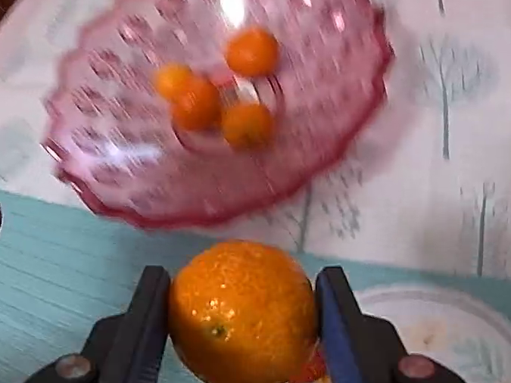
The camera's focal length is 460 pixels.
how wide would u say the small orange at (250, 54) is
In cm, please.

5 cm

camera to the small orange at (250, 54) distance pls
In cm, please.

37 cm

